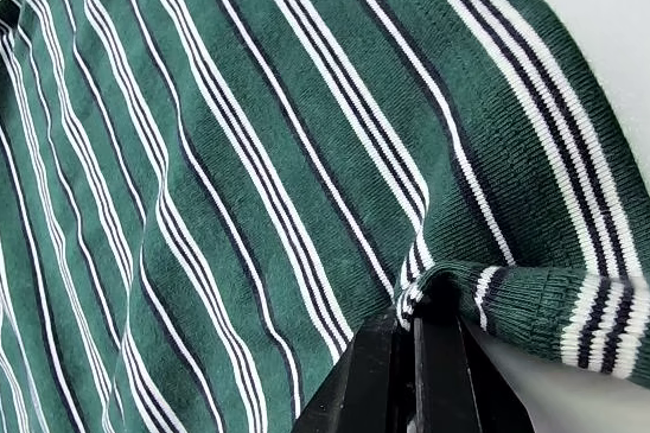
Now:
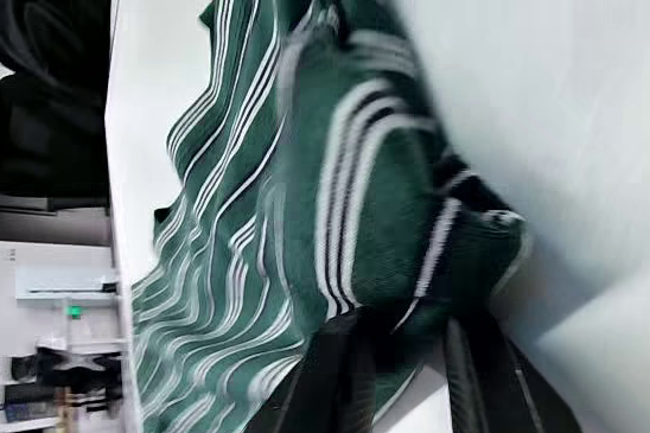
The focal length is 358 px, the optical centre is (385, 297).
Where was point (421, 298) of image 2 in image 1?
moved
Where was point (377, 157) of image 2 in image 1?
moved
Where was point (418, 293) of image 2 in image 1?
moved
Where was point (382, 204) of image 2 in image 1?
moved
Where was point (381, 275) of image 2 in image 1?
moved
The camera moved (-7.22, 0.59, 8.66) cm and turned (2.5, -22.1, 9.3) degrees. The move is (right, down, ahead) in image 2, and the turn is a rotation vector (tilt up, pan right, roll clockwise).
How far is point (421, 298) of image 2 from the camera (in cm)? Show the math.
Match in image 1: it moved, so can't triangulate
Depth ≈ 7.9 cm
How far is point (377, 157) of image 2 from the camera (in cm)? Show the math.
Match in image 1: it moved, so can't triangulate
Depth ≈ 7.8 cm
